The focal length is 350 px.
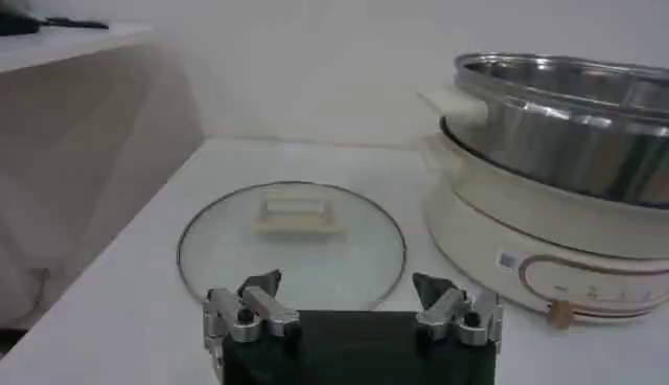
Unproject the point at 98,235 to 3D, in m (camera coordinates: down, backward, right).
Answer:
(0.114, -0.909, -0.620)

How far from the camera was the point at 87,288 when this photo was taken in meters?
0.367

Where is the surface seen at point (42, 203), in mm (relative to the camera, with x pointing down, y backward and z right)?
(27, -877, -742)

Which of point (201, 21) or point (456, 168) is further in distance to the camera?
point (201, 21)

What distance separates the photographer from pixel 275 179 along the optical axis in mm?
597

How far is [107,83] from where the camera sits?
27.65 inches

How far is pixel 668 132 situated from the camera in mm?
236

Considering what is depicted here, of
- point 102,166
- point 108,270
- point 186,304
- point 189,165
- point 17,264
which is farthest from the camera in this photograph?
point 17,264

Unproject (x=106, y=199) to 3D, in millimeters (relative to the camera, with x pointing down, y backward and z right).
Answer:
(16, -854, -564)

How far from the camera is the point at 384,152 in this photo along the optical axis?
706mm

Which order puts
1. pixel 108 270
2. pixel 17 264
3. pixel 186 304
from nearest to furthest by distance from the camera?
pixel 186 304 < pixel 108 270 < pixel 17 264

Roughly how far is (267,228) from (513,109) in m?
0.296

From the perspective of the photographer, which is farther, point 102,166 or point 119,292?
point 102,166

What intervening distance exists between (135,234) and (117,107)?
0.417m

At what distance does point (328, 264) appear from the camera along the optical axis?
419 mm

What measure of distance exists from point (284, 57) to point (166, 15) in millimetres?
225

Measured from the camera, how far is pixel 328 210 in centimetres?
43.3

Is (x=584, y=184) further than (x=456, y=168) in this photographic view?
No

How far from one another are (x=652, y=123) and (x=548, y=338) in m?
0.217

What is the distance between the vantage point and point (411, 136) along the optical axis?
715 mm

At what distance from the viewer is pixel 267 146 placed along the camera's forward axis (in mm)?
707

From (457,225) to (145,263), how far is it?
36.7 cm

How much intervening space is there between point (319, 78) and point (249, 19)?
0.163 meters
